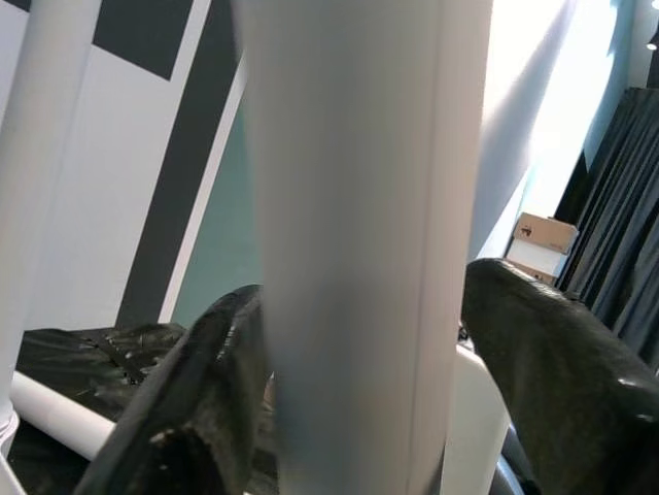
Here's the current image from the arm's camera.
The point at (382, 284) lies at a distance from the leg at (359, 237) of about 0.8 centimeters.
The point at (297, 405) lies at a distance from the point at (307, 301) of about 2.2 centimeters.
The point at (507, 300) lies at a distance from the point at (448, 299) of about 2.0 centimeters.
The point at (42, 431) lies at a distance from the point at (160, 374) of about 36.7 centimeters.
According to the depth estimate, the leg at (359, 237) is 6.1 centimeters from the camera.
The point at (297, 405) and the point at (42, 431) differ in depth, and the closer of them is the point at (297, 405).
